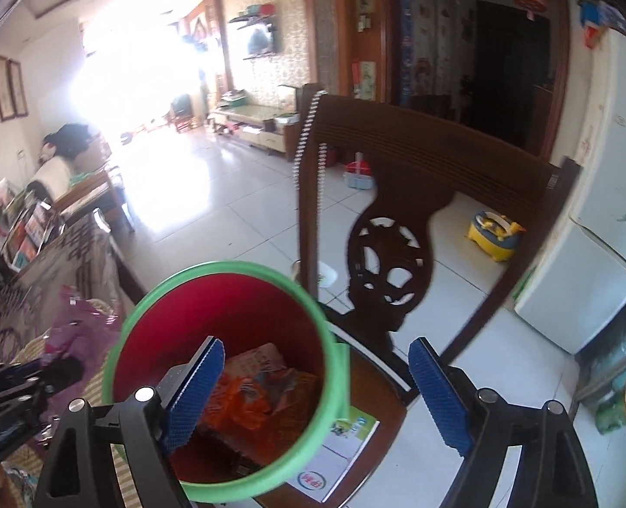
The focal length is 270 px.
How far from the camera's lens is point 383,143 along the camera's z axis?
1.154 ft

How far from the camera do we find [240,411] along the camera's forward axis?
24.8 centimetres

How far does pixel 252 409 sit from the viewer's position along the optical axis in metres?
0.246

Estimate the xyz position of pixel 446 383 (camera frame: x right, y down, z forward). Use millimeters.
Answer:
(45, 42, 73)

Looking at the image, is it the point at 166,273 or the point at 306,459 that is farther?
the point at 166,273

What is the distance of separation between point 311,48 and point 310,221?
85.51 inches

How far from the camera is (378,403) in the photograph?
17.27 inches

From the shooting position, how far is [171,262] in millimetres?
1536

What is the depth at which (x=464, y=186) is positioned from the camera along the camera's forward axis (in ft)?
0.942

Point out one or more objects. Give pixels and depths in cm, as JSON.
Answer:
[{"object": "paper sheet", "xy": [337, 456], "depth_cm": 33.1}, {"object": "chair seat", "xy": [376, 395], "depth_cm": 45.4}]

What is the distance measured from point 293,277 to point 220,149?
2.408m

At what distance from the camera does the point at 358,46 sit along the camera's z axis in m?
1.568

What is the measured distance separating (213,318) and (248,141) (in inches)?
116.71

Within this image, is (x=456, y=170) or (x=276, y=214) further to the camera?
(x=276, y=214)

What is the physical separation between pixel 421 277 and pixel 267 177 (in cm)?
204.8

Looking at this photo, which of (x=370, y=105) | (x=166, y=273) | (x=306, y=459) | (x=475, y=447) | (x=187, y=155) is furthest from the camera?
(x=187, y=155)

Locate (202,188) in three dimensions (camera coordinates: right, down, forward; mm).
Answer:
(-1003, -607, 2242)

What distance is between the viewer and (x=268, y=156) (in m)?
2.602
